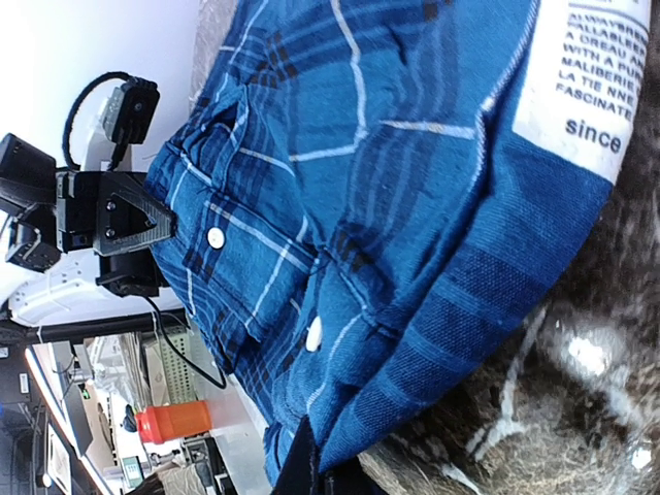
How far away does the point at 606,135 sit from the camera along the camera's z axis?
0.058 m

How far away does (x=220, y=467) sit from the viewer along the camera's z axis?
27.07 inches

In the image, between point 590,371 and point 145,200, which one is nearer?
point 590,371

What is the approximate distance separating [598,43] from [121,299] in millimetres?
823

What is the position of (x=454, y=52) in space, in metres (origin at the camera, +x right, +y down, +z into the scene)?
(0.039, -0.058, 0.088)

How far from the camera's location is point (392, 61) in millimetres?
120

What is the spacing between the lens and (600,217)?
0.236 feet

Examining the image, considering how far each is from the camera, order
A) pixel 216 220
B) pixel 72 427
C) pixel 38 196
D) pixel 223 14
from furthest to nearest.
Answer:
pixel 72 427, pixel 223 14, pixel 38 196, pixel 216 220

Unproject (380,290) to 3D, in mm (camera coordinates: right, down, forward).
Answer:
(17, 12, 99)

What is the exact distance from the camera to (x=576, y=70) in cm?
6.0

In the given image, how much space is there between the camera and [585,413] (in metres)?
0.076

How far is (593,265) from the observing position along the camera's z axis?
0.246ft

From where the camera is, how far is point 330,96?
14.8cm

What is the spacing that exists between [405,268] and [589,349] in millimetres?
59

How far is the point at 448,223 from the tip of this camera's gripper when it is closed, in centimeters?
6.7

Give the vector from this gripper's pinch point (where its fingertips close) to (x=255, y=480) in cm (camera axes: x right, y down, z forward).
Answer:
(-9.3, 27.6, 32.7)

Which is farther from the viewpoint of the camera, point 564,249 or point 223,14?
point 223,14

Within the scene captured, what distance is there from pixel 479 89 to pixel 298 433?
100mm

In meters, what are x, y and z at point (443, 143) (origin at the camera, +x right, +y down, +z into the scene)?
(0.034, -0.029, 0.091)

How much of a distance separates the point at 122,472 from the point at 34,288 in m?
3.335

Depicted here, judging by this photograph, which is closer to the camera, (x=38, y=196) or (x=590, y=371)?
(x=590, y=371)

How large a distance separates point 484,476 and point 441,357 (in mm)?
82

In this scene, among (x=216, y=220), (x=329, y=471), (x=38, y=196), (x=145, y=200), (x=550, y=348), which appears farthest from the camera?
(x=38, y=196)

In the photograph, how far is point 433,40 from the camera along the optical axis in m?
0.095

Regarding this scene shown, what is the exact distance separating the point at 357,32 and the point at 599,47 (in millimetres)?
99

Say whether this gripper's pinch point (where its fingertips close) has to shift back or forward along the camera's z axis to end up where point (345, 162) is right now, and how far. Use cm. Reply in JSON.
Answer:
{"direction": "forward", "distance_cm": 5.0}

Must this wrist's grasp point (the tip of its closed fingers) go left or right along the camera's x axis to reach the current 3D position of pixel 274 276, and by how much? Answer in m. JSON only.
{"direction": "left", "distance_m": 0.024}
